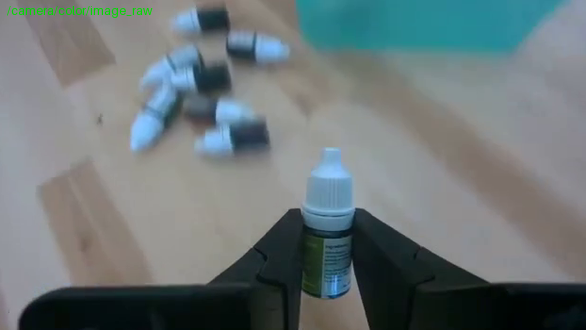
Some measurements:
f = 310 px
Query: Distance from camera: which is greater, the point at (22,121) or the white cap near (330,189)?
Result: the point at (22,121)
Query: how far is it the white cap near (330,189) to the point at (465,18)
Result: roughly 18.8 cm
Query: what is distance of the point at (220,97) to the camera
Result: roughly 23.0 cm
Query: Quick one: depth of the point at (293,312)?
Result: roughly 7.5 cm
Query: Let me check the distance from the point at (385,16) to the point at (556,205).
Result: roughly 16.0 cm
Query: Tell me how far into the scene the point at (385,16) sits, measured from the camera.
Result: roughly 21.1 cm
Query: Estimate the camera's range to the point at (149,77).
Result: roughly 22.6 cm
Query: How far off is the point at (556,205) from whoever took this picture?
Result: roughly 17.8 cm
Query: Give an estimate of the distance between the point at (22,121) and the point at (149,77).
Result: roughly 10.4 cm
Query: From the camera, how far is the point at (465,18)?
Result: roughly 20.6 cm
